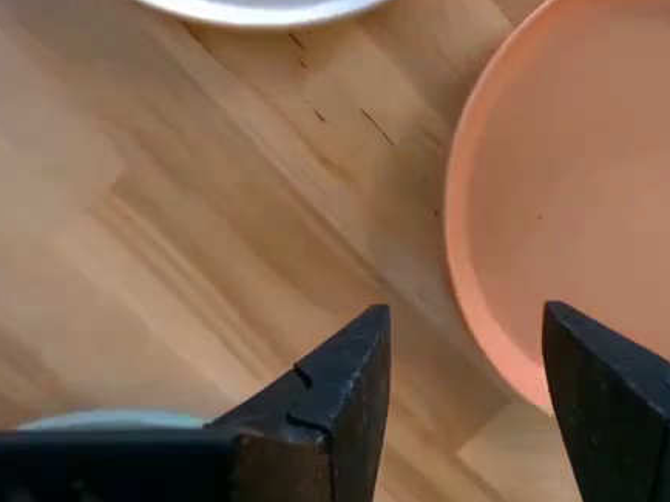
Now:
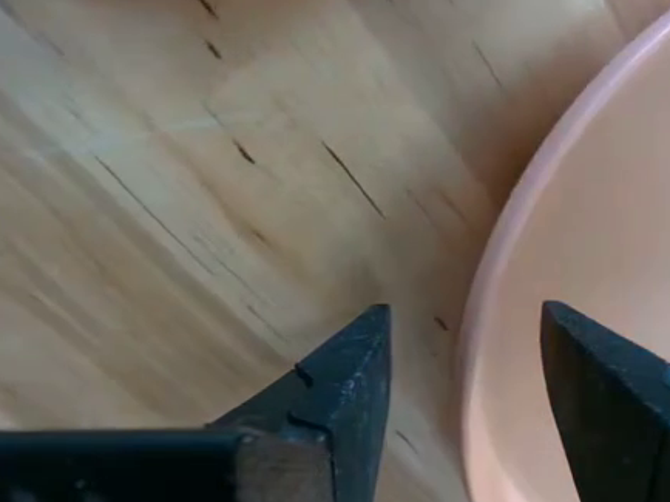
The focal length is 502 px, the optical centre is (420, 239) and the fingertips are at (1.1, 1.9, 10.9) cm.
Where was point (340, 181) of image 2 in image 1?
[370, 128]
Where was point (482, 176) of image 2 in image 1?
[449, 121]
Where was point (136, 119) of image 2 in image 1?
[267, 103]
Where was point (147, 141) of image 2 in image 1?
[273, 114]
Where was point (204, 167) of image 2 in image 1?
[300, 126]
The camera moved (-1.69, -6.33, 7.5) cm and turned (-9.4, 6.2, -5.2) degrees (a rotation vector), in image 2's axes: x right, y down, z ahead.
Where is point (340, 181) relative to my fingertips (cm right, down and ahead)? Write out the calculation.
In image 1: (370, 128)
Lens distortion: small
With the camera's turn undone = (370, 128) rotated by (9.4, -6.2, 5.2) degrees = (325, 28)
Disparity in y = 28 − 181 = -153 px
Pixels from centre = 28 − 239 = -211 px
Depth = (focal length × move down − pixels from centre × move ahead) / disparity = (502 × (-6.33) − (-211) × 7.5) / (-153) = (-3177.66 − (-1582.5)) / (-153) = -1595.16 / (-153) = 10.4 cm
Right of the camera = (x − centre x) × depth / focal length = (340 − 420) × 10.4 / 502 = -1.7 cm
Down from the camera = (y − centre y) × depth / focal length = (181 − 239) × 10.4 / 502 = -1.2 cm
From the fingertips = (right, down, depth) − fingertips = (-1.7, -1.2, 10.4) − (1.1, 1.9, 10.9) = (-2.8, -3.1, -0.5) cm
Between the fingers? no
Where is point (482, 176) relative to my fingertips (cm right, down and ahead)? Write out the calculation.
In image 1: (449, 121)
Lens distortion: small
With the camera's turn undone = (449, 121) rotated by (9.4, -6.2, 5.2) degrees = (410, 31)
Disparity in y = 31 − 176 = -145 px
Pixels from centre = 31 − 239 = -208 px
Depth = (focal length × move down − pixels from centre × move ahead) / disparity = (502 × (-6.33) − (-208) × 7.5) / (-145) = (-3177.66 − (-1560)) / (-145) = -1617.66 / (-145) = 11.2 cm
Right of the camera = (x − centre x) × depth / focal length = (482 − 420) × 11.2 / 502 = 1.4 cm
Down from the camera = (y − centre y) × depth / focal length = (176 − 239) × 11.2 / 502 = -1.4 cm
From the fingertips = (right, down, depth) − fingertips = (1.4, -1.4, 11.2) − (1.1, 1.9, 10.9) = (0.3, -3.3, 0.3) cm
Between the fingers? no
